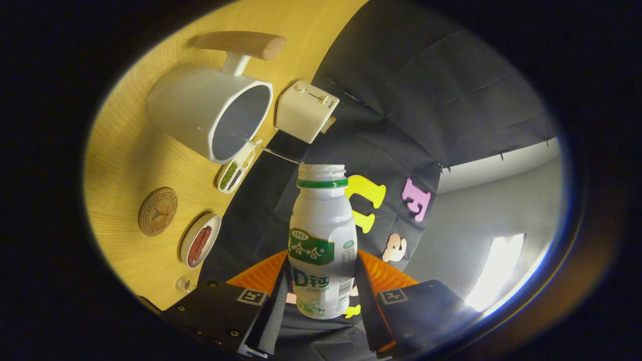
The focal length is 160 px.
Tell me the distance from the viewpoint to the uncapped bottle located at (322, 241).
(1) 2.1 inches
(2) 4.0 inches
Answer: (2)
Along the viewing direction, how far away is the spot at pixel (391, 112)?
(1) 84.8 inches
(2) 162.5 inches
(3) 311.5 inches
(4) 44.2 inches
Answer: (4)
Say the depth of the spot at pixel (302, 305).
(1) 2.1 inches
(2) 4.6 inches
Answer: (2)
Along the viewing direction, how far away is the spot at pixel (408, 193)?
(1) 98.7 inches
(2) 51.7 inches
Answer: (2)
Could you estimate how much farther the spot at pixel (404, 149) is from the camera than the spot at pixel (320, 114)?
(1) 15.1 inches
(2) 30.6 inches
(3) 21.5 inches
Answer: (2)
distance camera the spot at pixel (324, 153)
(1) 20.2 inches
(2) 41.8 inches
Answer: (2)
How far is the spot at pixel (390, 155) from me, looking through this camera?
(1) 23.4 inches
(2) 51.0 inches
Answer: (2)
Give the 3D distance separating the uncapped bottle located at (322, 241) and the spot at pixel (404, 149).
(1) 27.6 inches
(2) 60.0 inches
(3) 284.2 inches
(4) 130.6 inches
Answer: (2)
